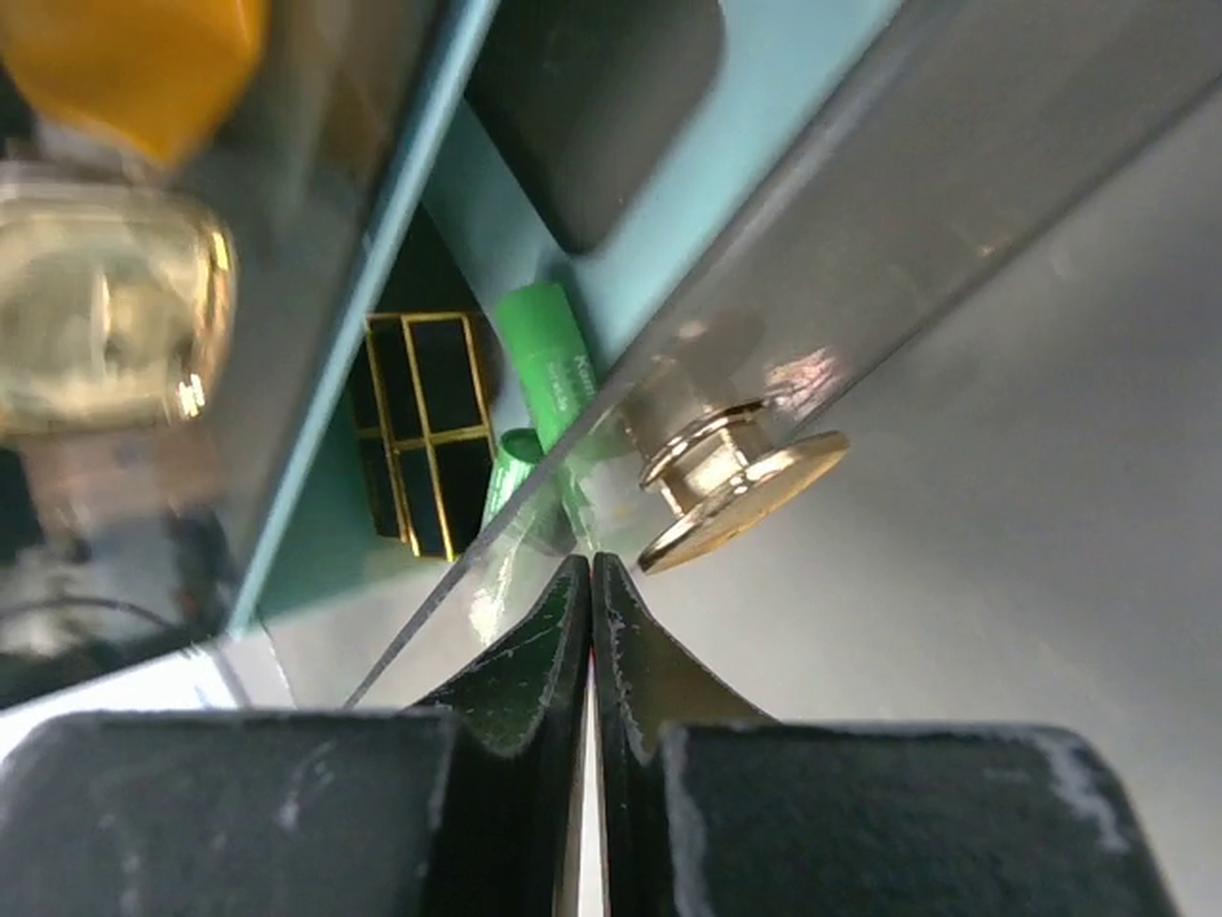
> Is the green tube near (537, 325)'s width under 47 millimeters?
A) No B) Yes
B
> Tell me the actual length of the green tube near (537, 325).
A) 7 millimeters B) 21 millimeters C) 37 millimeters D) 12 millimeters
C
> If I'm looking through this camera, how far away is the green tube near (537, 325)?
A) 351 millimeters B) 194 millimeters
B
